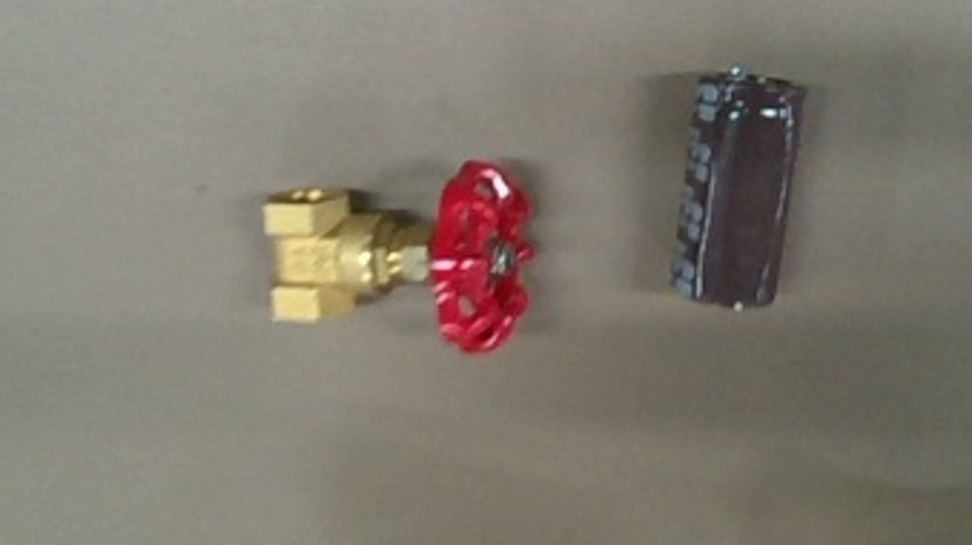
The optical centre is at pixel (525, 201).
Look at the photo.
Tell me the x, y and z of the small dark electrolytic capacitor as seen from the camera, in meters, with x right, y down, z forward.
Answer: (0.059, -0.023, 0.294)
